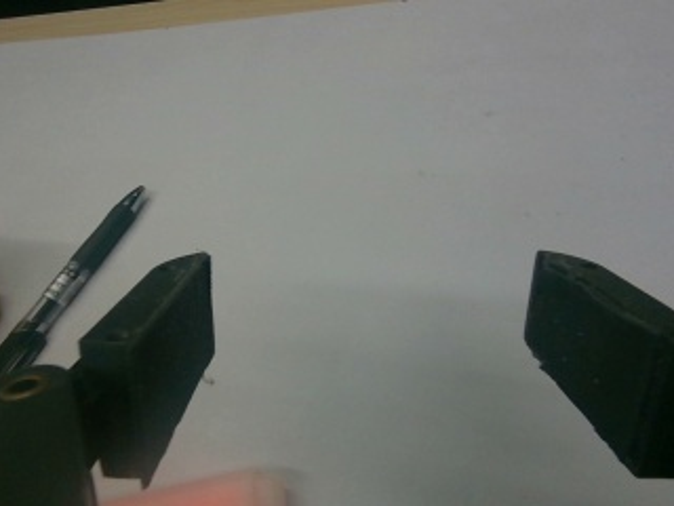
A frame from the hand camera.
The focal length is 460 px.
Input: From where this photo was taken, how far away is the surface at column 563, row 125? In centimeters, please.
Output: roughly 21.8 cm
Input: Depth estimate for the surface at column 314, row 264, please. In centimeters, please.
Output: roughly 20.1 cm
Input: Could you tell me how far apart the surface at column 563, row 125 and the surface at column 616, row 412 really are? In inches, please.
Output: roughly 7.0 in
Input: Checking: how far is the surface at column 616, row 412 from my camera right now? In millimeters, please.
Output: roughly 74 mm
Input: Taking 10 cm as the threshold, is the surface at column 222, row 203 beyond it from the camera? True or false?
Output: true
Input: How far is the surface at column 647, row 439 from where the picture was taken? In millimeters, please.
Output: roughly 69 mm
